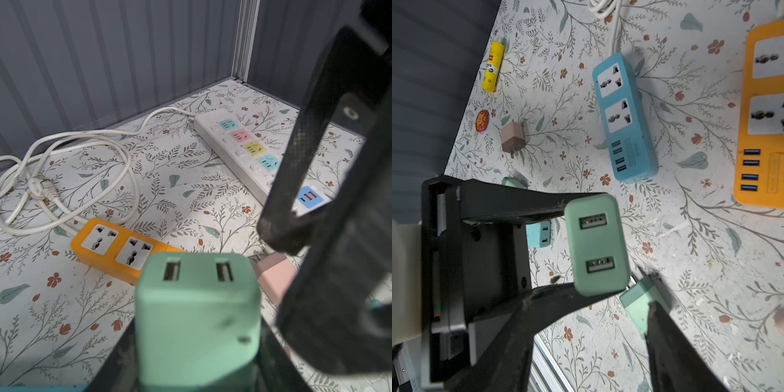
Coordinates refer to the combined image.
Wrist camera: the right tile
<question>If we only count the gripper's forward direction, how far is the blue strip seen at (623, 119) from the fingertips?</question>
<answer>232 millimeters.</answer>
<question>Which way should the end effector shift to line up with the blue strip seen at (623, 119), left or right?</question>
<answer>Right.</answer>
